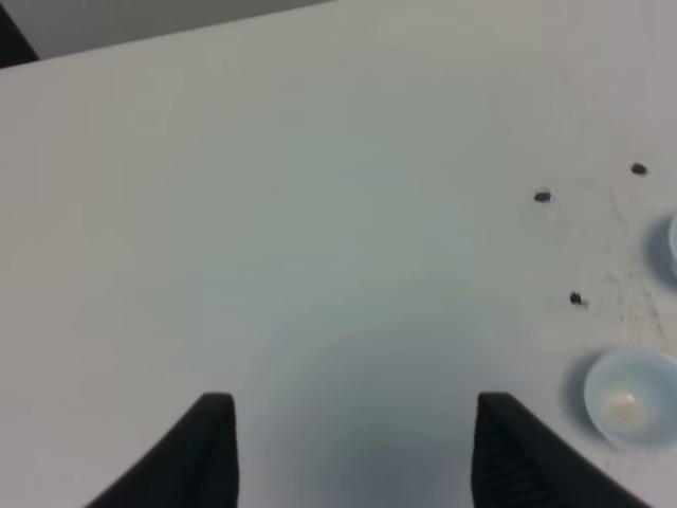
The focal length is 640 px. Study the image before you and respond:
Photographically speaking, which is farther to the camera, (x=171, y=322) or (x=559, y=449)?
(x=171, y=322)

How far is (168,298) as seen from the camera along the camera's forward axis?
1.305 ft

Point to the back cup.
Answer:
(672,249)

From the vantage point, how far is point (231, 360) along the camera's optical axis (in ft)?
1.232

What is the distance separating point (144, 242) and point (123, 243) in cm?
1.4

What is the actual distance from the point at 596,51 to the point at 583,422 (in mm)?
257

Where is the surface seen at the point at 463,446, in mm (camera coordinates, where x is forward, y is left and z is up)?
(341, -63, -100)

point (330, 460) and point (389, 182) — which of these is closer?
point (330, 460)

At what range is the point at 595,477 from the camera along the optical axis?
3.54 inches

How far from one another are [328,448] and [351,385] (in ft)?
0.118

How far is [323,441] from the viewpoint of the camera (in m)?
0.350

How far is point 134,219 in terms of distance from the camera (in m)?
0.427

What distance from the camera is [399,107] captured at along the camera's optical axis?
446 mm

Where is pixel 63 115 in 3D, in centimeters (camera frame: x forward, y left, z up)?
(47.7, 20.7, 10.5)

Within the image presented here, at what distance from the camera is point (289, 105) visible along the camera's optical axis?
457 millimetres

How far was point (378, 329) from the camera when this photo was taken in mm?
374

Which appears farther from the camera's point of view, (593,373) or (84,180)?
(84,180)

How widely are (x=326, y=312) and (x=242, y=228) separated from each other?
82mm
